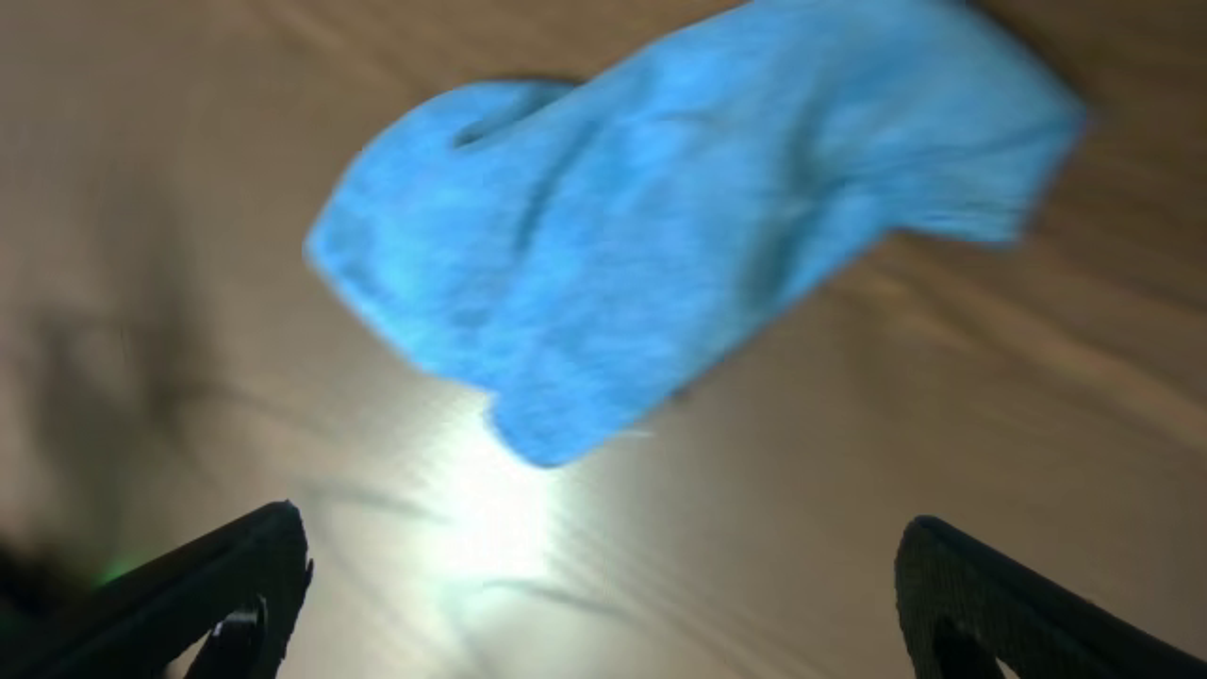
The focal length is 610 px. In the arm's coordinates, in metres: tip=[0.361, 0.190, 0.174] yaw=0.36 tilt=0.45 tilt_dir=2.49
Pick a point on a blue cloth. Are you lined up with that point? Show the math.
Blue cloth: at (572, 232)
Going straight down, the gripper lands at: (703, 396)
Offset right in the image ≈ -0.056 m
Offset up in the image ≈ 0.072 m
Image right, in the arm's axes = (cos(yaw), sin(yaw)) = (cos(0.36), sin(0.36)) = (0.936, 0.352)
Image up, in the arm's axes = (-sin(yaw), cos(yaw)) = (-0.352, 0.936)
Move = offset right × image right + offset up × image up = -0.056 × (0.936, 0.352) + 0.072 × (-0.352, 0.936) = (-0.078, 0.048) m
Goal = tip + move = (0.361, 0.190) + (-0.078, 0.048) = (0.283, 0.238) m
Length of the move = √((-0.078)² + 0.048²) = 0.092 m
Lined up (within 0.02 m)? 0.092 ≥ 0.02, so no
